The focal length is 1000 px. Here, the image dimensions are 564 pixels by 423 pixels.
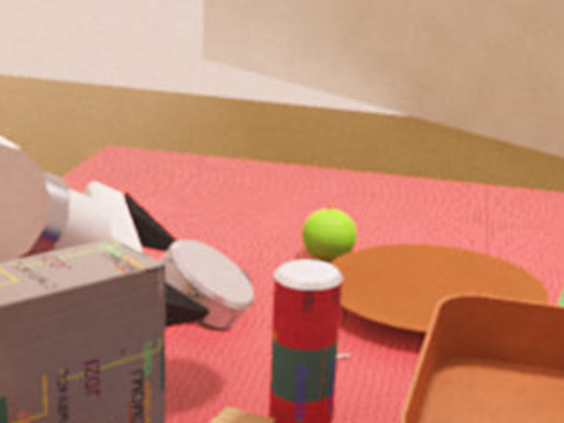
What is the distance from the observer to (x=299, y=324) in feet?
2.512

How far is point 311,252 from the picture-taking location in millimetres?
1145

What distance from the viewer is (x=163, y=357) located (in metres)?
0.622

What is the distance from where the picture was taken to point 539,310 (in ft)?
2.956

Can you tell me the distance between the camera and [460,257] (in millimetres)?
1145

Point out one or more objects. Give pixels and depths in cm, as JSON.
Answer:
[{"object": "plate", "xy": [425, 279], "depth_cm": 111.3}, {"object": "can", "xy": [208, 282], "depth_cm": 84.3}]

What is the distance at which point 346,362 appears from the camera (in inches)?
36.40
